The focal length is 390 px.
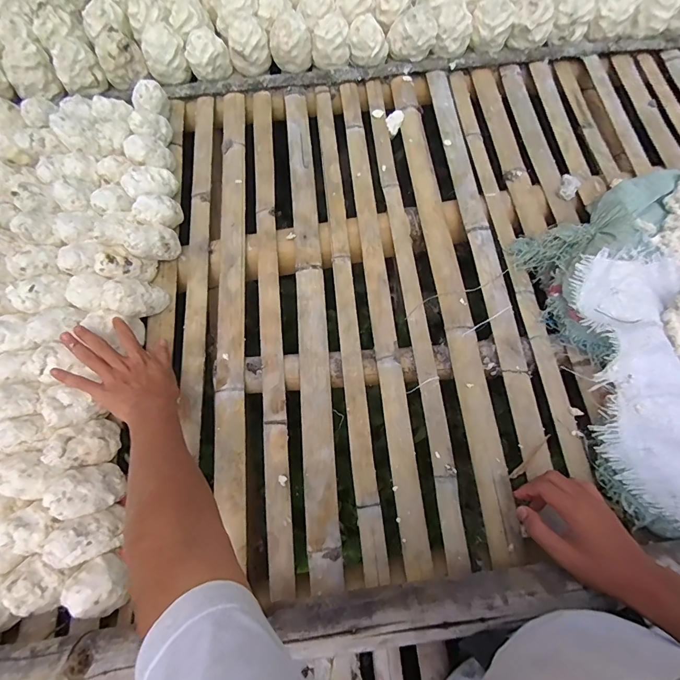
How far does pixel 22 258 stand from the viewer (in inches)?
23.91

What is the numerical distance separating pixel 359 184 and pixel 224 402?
1.534 ft

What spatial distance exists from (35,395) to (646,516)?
0.805 metres

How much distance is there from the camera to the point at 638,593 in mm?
388

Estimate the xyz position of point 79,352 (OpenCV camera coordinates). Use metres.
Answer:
(-0.356, 0.017, 0.530)

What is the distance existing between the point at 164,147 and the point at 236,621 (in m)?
0.755

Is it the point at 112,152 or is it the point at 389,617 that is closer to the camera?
the point at 389,617

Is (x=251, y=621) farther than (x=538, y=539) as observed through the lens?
No

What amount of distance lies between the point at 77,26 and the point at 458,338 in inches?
38.52

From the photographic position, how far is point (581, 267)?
0.589 meters

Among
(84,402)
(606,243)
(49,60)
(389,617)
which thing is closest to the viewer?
(389,617)

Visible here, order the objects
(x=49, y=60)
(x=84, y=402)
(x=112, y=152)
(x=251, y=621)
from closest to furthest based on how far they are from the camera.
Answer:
(x=251, y=621), (x=84, y=402), (x=112, y=152), (x=49, y=60)

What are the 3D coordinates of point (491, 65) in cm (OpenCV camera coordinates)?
(33.2, -60.1, 84.9)

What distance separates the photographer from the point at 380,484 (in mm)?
541

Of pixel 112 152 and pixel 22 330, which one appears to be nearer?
pixel 22 330

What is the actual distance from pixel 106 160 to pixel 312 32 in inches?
19.21

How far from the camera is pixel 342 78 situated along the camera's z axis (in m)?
0.825

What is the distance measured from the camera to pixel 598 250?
1.937 ft

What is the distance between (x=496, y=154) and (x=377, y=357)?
0.500 m

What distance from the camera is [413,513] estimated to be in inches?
20.83

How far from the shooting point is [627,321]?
599mm

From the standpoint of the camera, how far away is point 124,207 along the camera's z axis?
2.159 feet

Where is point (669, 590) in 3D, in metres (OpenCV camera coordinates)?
(0.325, 0.247, 0.382)
